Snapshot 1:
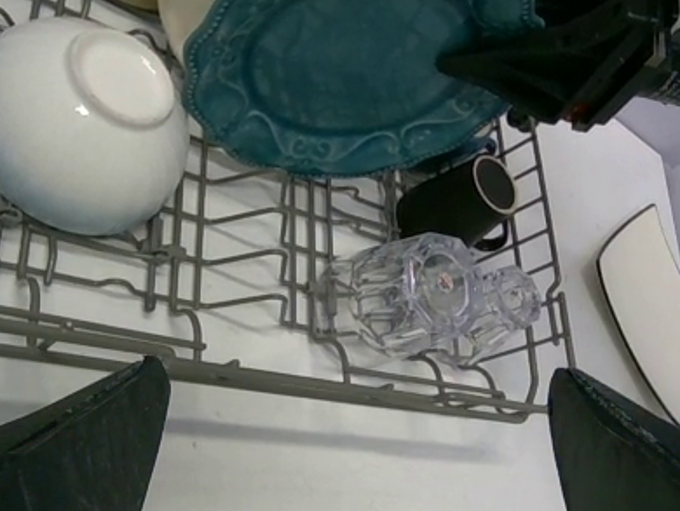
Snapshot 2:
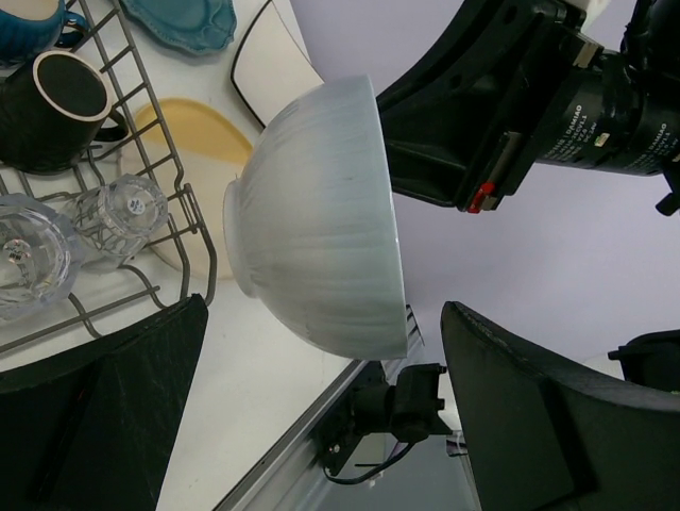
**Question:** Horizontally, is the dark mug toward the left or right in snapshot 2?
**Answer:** left

